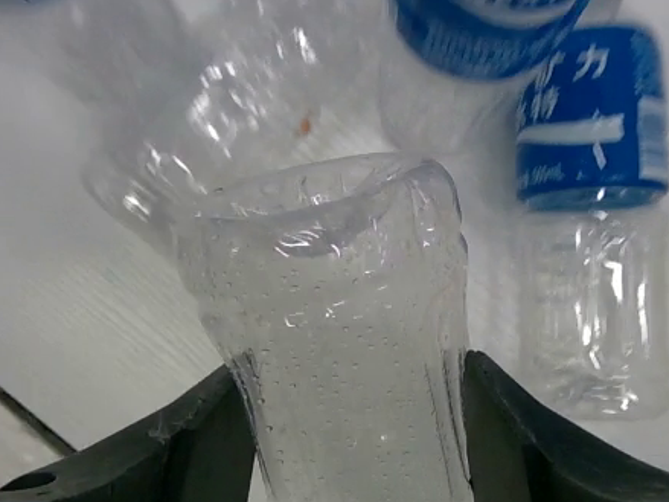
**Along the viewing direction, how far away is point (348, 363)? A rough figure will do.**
Approx. 165 millimeters

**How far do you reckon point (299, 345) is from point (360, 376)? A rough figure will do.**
Approx. 19 millimeters

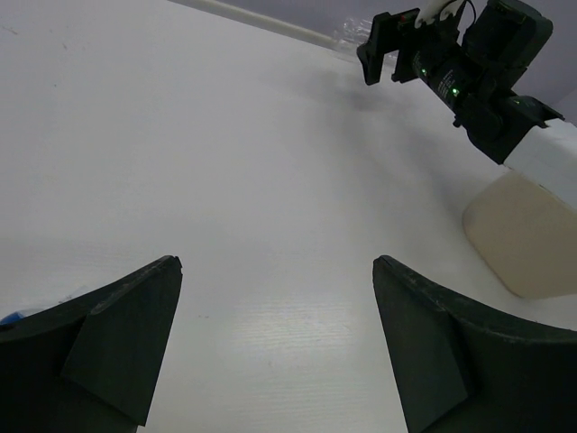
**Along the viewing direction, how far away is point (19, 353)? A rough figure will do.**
Approx. 61 millimeters

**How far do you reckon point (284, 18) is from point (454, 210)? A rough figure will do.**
Approx. 436 millimeters

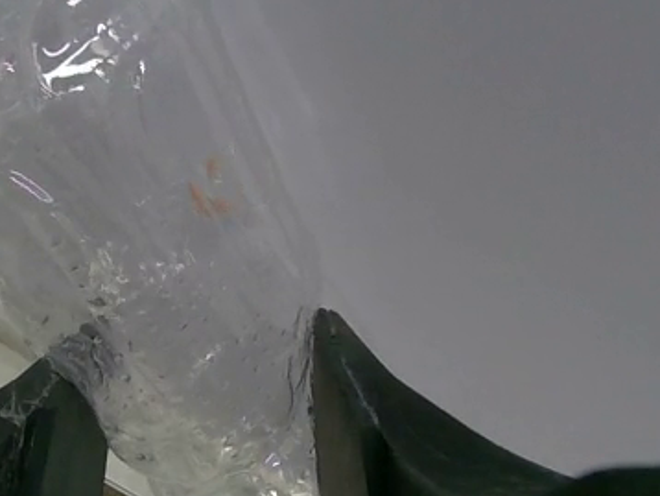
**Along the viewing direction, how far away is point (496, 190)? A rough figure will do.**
Approx. 156 millimeters

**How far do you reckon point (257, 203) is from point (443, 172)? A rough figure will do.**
Approx. 39 millimeters

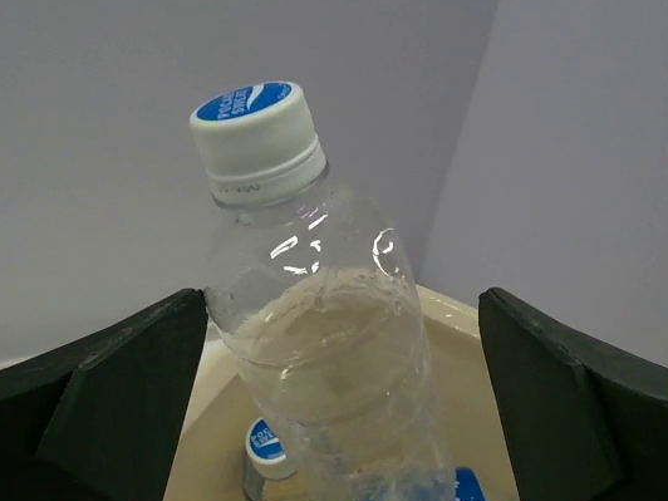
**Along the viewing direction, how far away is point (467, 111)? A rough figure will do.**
Approx. 586 millimeters

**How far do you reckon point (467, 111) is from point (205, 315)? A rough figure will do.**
Approx. 513 millimeters

